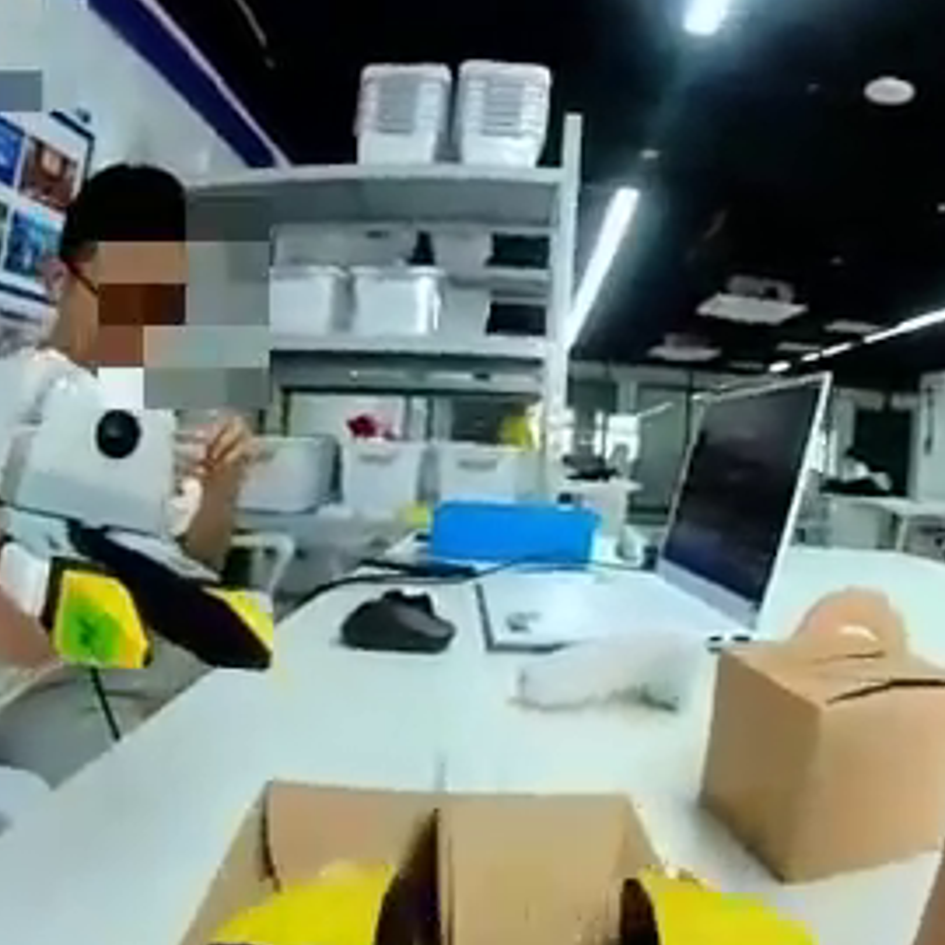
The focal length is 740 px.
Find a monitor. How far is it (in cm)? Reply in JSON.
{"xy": [733, 512], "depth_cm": 77.2}
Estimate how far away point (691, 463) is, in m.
0.95
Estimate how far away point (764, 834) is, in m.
0.29
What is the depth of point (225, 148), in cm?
283.1
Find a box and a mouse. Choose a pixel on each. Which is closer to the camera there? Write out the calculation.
Box: pixel (841, 736), depth ≈ 26.3 cm
Mouse: pixel (400, 617), depth ≈ 62.7 cm
Depths: 26.3 < 62.7
Answer: box
